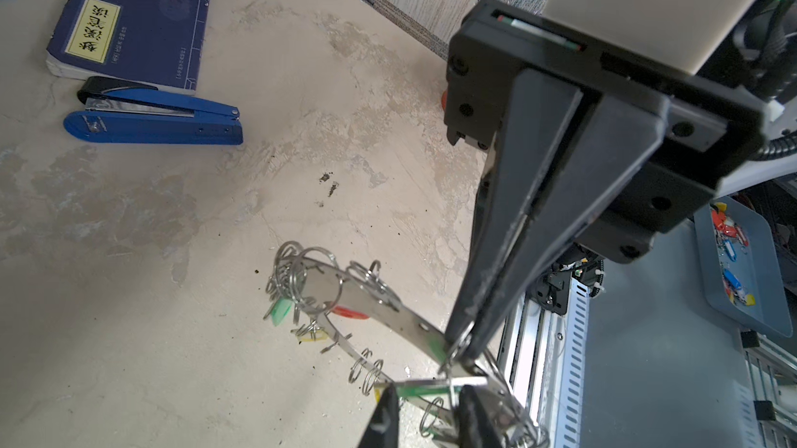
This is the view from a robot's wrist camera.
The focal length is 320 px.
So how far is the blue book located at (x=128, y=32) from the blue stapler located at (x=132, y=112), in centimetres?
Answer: 12.5 centimetres
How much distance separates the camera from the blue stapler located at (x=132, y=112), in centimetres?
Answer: 35.2 centimetres
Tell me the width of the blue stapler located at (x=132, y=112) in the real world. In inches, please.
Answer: 2.3 inches
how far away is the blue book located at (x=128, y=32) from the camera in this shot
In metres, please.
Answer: 0.399 metres
